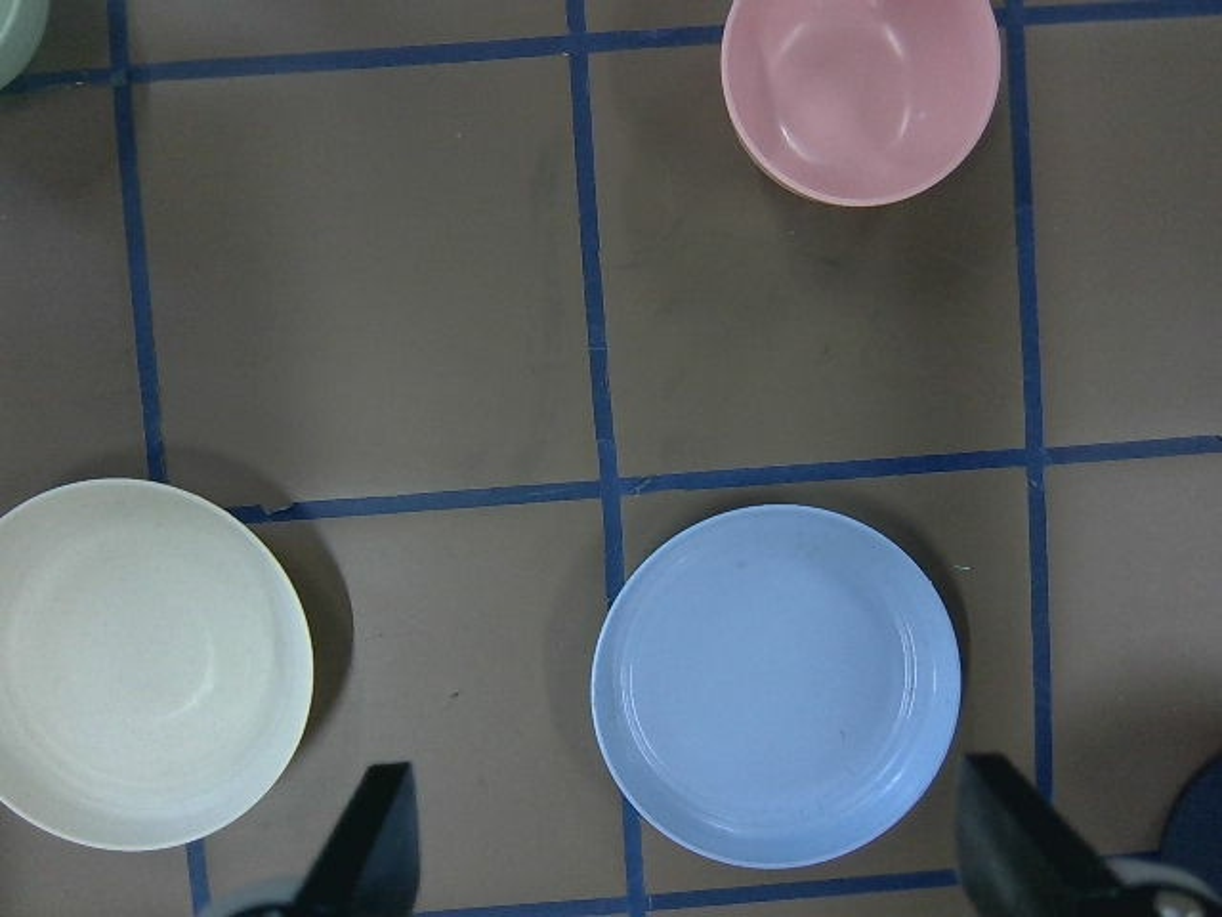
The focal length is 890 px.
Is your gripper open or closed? The gripper is open, with its two fingers spread wide apart.
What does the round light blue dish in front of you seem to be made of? It seems to be made of plastic.
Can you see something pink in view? Yes, near the top.
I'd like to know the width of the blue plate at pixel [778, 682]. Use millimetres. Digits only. 204
